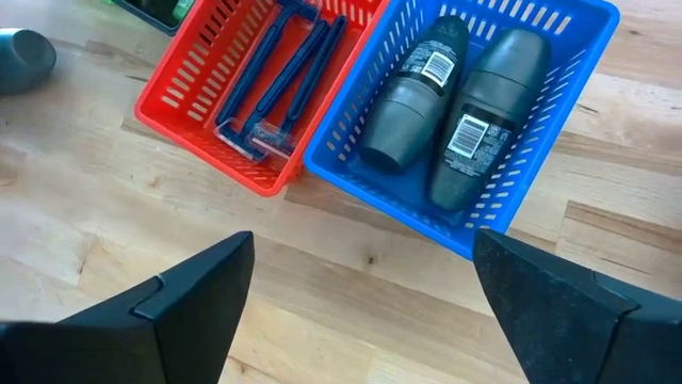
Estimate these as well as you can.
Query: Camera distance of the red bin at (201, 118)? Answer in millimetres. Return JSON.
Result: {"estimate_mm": 262}
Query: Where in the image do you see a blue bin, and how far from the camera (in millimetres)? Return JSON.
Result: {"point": [555, 118], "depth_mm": 175}
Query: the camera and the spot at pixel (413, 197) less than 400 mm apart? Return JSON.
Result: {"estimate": true}
